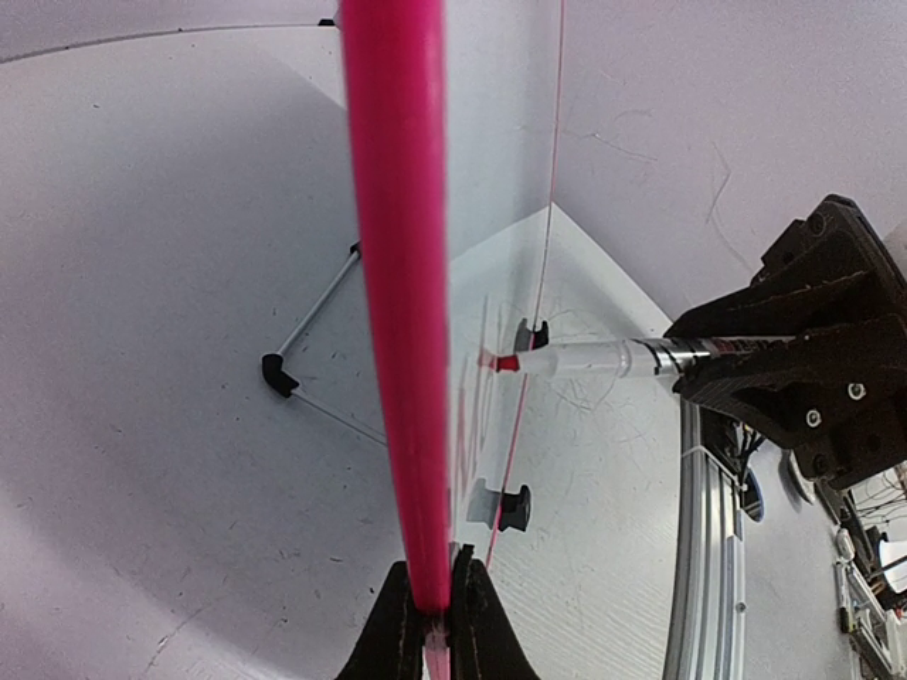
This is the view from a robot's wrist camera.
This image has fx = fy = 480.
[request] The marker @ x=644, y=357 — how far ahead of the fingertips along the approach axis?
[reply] Roughly 0.046 m ahead of the tips.
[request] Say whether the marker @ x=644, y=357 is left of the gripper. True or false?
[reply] False.
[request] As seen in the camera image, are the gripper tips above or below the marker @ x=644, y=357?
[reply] The gripper tips appear below the marker @ x=644, y=357 in the camera image.
